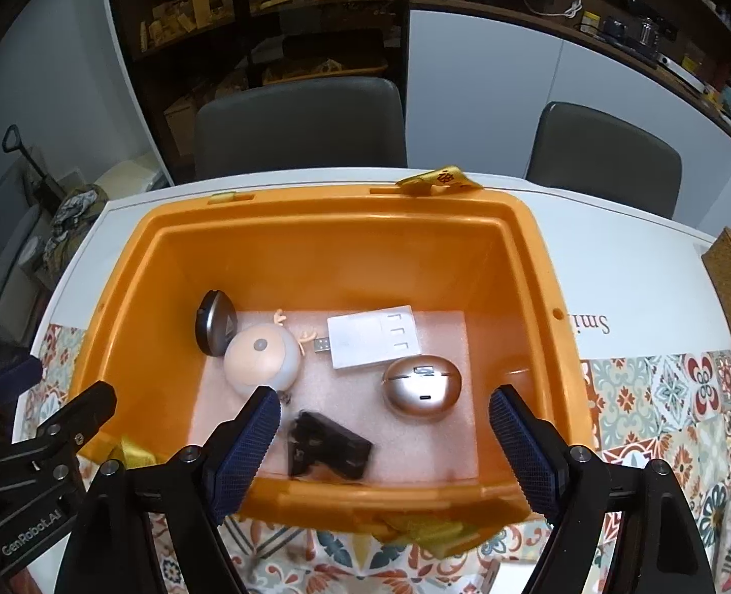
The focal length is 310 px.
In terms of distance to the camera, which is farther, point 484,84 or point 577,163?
point 484,84

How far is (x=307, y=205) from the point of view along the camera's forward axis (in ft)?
0.656

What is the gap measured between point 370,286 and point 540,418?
0.172m

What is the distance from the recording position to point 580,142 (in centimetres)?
37.3

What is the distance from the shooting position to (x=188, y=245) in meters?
0.224

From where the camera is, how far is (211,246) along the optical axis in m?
0.226

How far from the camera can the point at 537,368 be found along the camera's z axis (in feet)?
0.459

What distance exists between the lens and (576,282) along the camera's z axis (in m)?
0.322

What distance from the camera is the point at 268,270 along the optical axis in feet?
0.820

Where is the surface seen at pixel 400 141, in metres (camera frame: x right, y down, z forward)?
(0.055, -0.259, 0.475)

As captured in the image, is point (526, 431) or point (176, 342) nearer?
point (526, 431)

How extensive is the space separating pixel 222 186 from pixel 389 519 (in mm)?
510

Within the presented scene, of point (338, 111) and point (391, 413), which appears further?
point (338, 111)

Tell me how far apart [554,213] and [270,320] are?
40.9 cm

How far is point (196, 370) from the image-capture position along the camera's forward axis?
0.264 metres

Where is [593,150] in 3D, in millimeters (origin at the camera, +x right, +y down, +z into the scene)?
(373, -250, 377)

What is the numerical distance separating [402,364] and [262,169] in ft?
1.434

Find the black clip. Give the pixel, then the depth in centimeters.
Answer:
(329, 448), 22.6 centimeters
